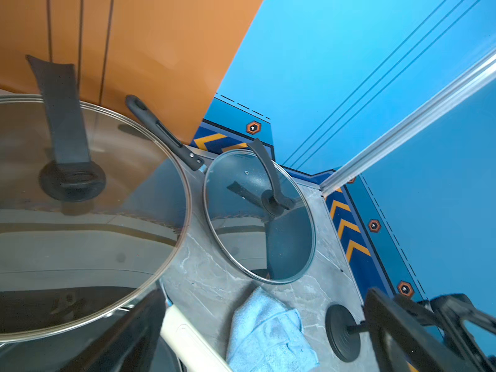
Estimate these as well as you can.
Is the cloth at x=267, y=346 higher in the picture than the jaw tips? Nope.
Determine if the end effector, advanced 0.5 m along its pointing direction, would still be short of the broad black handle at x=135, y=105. Nope.
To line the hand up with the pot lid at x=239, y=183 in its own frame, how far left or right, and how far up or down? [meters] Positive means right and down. [-0.068, 0.147]
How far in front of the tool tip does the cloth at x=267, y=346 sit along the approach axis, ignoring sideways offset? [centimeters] 16.6
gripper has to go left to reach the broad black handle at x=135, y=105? Yep.
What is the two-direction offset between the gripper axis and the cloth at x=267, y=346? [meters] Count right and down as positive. [0.003, 0.366]
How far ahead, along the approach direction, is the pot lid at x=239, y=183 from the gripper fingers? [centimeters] 39.5
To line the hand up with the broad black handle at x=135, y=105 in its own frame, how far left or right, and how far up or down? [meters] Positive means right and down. [-0.228, -0.037]
